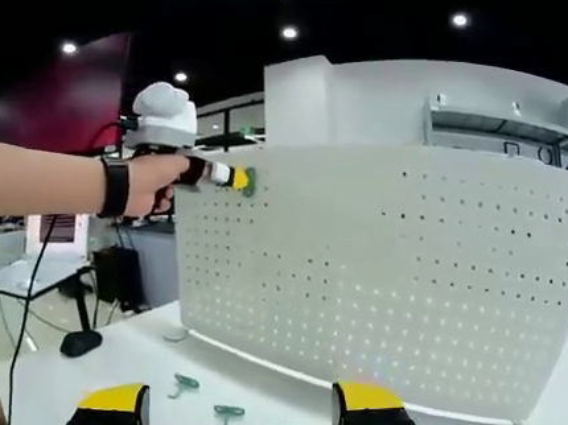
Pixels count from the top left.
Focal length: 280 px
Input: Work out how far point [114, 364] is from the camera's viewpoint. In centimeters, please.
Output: Depth: 37.5cm.
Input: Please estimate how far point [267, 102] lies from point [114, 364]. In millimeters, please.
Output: It comes to 2946mm.
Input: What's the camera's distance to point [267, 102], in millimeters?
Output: Looks like 2913mm.
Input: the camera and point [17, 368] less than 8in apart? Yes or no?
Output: no
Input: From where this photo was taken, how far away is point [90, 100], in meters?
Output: That's 0.542m.
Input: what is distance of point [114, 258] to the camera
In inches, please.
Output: I'd estimate 85.9in.
